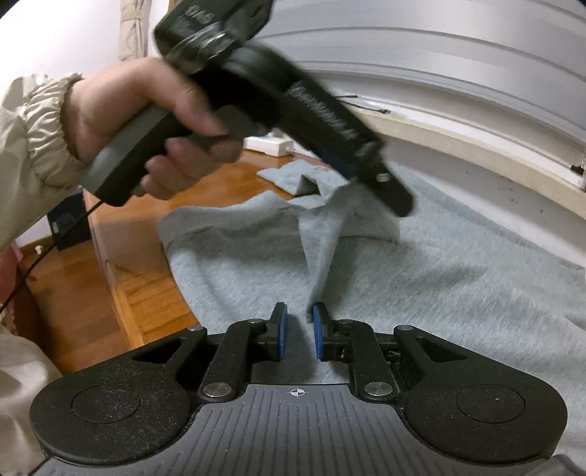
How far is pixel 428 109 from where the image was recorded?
1.223 feet

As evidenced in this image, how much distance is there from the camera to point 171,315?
0.604 feet

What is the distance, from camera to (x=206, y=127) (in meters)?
0.137

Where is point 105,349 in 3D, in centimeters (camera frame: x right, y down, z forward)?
(-78.8, 41.1, 90.7)

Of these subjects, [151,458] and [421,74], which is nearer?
[151,458]

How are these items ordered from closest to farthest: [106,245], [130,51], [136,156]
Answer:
1. [136,156]
2. [106,245]
3. [130,51]

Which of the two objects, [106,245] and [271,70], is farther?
[106,245]

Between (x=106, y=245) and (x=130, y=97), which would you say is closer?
(x=130, y=97)

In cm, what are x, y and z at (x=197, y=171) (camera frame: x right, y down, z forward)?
(-6.1, -5.1, 16.5)

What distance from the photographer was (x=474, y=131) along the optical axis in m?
0.330

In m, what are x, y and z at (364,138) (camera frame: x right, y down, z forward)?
(0.033, -0.052, 0.119)

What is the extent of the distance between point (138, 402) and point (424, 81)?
480 millimetres

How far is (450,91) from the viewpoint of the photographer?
32.2 centimetres

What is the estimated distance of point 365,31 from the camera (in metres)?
0.363

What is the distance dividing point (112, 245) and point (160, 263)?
0.260ft

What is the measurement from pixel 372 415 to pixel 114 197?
0.178 meters

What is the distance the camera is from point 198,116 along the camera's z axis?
131mm

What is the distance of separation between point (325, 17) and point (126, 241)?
0.538m

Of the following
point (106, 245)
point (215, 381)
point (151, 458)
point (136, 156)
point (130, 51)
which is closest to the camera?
point (151, 458)

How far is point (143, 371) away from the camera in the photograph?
0.199ft

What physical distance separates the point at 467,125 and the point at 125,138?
17.40 inches

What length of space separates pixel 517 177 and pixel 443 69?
0.203 metres

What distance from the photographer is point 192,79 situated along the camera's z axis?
0.402 feet
